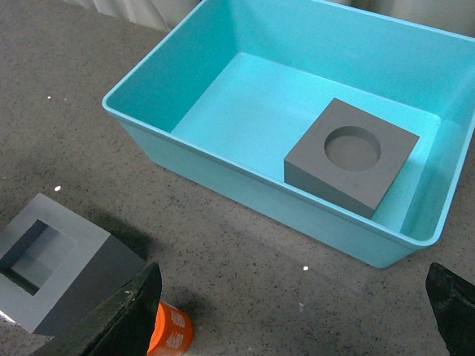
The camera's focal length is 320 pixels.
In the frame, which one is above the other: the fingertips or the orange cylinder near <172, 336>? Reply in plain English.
In the frame, the fingertips are above the orange cylinder near <172, 336>.

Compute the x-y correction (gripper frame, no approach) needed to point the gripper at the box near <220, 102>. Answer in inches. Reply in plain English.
In the gripper frame, pointing the fingers straight at the box near <220, 102> calls for a shift of 2.5 in to the left and 1.4 in down.

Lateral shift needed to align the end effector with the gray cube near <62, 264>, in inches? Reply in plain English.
I need to move sideways to line up with the gray cube near <62, 264>, and the move is 6.4 in to the left.

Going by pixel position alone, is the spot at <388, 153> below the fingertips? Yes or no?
No.

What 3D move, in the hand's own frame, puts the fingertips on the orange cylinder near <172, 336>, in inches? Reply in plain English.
In the gripper's own frame, the offset from the fingertips to the orange cylinder near <172, 336> is 3.0 in to the left, 5.8 in down and 3.4 in forward.

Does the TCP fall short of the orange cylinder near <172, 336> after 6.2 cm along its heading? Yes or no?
yes

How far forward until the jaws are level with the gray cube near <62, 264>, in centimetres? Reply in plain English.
The forward offset of the gray cube near <62, 264> from the gripper's fingertips along the gripper's pointing direction is 11.3 cm.

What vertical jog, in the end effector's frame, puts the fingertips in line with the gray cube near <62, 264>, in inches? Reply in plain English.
For the arm to point straight at the gray cube near <62, 264>, its up/down shift in the tool frame is 3.9 in down.

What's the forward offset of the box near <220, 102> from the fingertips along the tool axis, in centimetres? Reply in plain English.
The approach-axis offset between the TCP and the box near <220, 102> is 36.6 cm.

